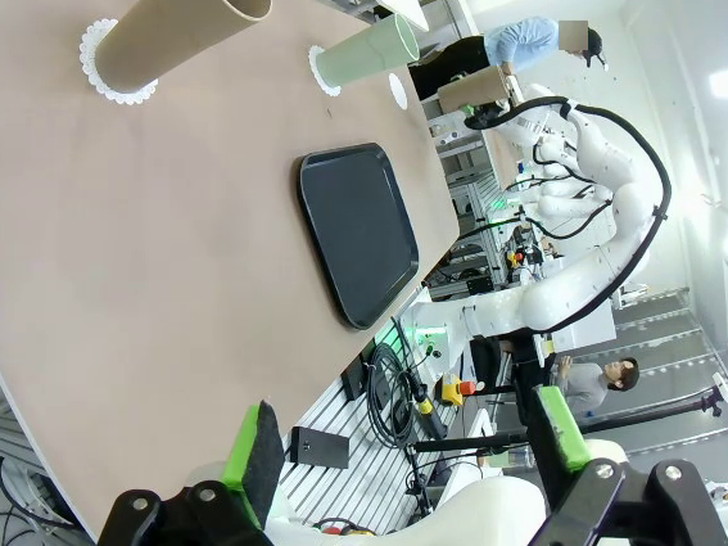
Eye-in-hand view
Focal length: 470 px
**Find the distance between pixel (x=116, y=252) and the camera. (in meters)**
0.348 m.

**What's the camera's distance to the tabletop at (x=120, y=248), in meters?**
0.353 m.

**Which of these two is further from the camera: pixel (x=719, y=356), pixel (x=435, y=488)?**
Pixel (x=719, y=356).

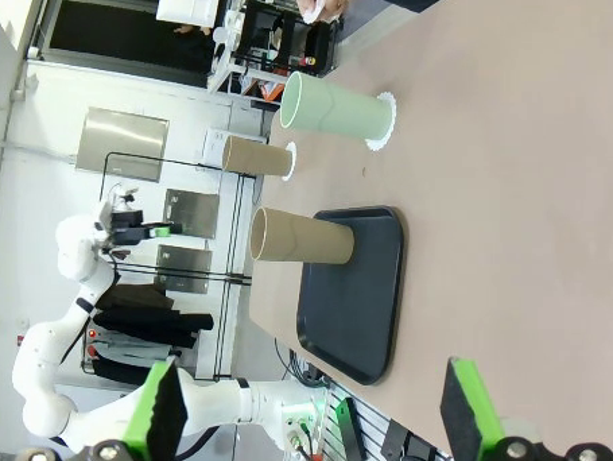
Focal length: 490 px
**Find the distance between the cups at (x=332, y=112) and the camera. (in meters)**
0.693 m.

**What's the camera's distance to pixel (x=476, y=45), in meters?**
0.557 m.

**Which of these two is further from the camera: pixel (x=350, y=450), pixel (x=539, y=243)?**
Pixel (x=350, y=450).

